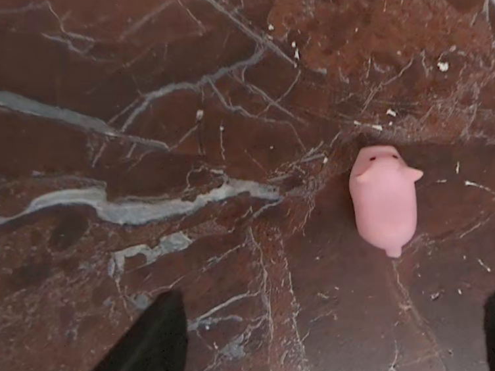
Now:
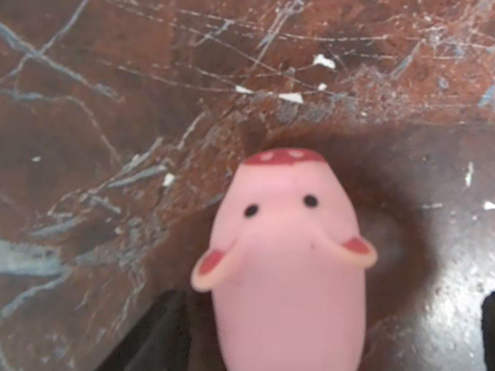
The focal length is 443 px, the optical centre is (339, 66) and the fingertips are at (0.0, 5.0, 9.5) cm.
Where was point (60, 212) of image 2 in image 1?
[280, 171]
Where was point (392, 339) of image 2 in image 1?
[425, 245]
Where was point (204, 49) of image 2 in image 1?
[341, 104]
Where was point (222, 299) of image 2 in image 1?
[360, 192]
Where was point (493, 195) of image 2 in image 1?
[469, 178]
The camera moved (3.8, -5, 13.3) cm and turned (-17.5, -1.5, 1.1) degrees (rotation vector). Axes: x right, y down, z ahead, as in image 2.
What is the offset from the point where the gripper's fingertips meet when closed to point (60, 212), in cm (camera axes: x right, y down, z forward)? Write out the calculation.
Same point in image 1: (280, 171)
Lens distortion: small
With the camera's turn undone = (280, 171) rotated by (17.5, 1.5, -1.1) degrees = (294, 35)
Parallax in x = 294 − 60 = 234 px
Pixels from centre = 294 − 339 = -45 px
Depth = (focal length × move right − pixels from centre × move ahead) ÷ parallax = (443 × 3.8 − (-45) × 13.3) ÷ 234 = (1683.4 − (-598.5)) ÷ 234 = 2281.9 ÷ 234 = 9.8 cm
Right of the camera ≈ -6.1 cm
Down from the camera ≈ 3.0 cm
Offset = (right, down, depth) − fingertips = (-6.1, 3.0, 9.8) − (0.0, 5.0, 9.5) = (-6.1, -2.0, 0.3) cm
Would the fingertips close on that exact spot? no
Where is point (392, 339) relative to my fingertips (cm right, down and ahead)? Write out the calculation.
Same point in image 1: (425, 245)
Lens distortion: small
With the camera's turn undone = (425, 245) rotated by (17.5, 1.5, -1.1) degrees = (433, 100)
Parallax in y = 100 − 339 = -239 px
Pixels from centre = 100 − 66 = 34 px
Depth = (focal length × move down − pixels from centre × move ahead) ÷ parallax = (443 × (-5) − 34 × 13.3) ÷ (-239) = (-2215 − 452.2) ÷ (-239) = -2667.2 ÷ (-239) = 11.2 cm
Right of the camera ≈ 1.3 cm
Down from the camera ≈ 6.5 cm
Offset = (right, down, depth) − fingertips = (1.3, 6.5, 11.2) − (0.0, 5.0, 9.5) = (1.3, 1.5, 1.7) cm
Would the fingertips close on that exact spot? no
